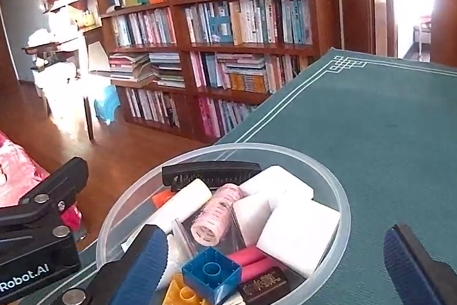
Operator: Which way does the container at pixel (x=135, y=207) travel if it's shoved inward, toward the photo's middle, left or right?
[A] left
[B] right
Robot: B
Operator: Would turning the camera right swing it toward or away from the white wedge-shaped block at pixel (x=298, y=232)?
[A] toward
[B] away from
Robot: A
